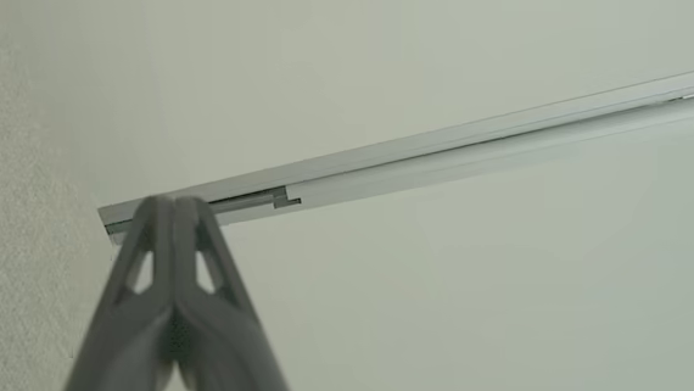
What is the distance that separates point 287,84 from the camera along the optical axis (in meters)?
0.70

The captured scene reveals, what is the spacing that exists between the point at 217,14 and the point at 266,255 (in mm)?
327

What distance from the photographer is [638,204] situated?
82.5 cm

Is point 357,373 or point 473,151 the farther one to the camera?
point 357,373

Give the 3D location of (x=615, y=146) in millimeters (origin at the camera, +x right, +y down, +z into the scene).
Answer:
(304, -58, 788)

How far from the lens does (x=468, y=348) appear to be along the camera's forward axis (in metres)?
0.91

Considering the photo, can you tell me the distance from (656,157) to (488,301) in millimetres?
263

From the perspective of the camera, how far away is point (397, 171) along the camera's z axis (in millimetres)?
776

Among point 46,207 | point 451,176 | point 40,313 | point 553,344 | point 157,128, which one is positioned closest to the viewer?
point 40,313

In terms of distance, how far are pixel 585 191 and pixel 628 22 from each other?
0.667 ft

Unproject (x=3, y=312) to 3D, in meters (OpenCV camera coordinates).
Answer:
(-0.157, 0.056, 0.251)

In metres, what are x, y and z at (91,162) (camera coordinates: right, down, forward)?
(-0.318, -0.041, 0.707)

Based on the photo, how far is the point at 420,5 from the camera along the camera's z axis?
0.68 meters

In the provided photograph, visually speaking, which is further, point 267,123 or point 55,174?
point 267,123

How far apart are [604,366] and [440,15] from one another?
0.55 m

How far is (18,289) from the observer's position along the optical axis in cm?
27.1

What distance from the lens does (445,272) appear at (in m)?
0.85

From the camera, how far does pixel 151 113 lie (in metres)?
0.69

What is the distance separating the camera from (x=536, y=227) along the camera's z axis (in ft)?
2.72

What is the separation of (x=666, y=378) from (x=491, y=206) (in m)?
0.36

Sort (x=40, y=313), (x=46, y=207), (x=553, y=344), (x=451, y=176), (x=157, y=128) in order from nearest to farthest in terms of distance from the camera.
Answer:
(x=40, y=313) < (x=46, y=207) < (x=157, y=128) < (x=451, y=176) < (x=553, y=344)

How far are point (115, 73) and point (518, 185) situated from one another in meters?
0.51

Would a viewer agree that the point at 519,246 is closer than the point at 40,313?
No
